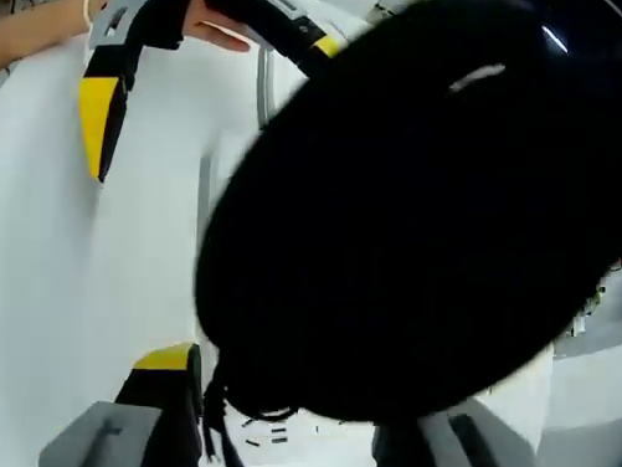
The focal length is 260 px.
Query: What is the true 3D distance from the point at [216, 186] to the point at [190, 316]? Give it in inches. No need to be exact. Say it as you would aloud.
Result: Three inches.
Query: What is the true 3D distance from the point at [117, 364] to the point at [181, 303]? Give it in inches. No need to be exact. Say it as you would aloud.
Result: Two inches.
Query: What is the true 3D distance from the point at [186, 253] to the point at [101, 321]? Give it in inches. No need to be exact. Say it as you would aloud.
Result: Three inches.
